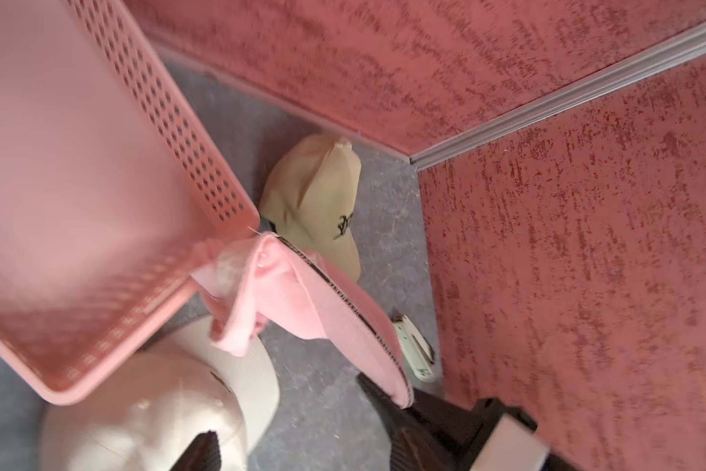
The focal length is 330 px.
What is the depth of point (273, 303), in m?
0.238
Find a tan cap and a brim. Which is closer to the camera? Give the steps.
Tan cap: pixel (181, 391), depth ~ 28.6 cm
Brim: pixel (249, 375), depth ~ 44.1 cm
Comparison: 28.6 < 44.1
Closer to the camera: tan cap
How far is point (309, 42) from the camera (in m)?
0.480
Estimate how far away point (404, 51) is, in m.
0.515
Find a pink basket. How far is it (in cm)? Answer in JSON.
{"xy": [38, 176], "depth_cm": 31.9}
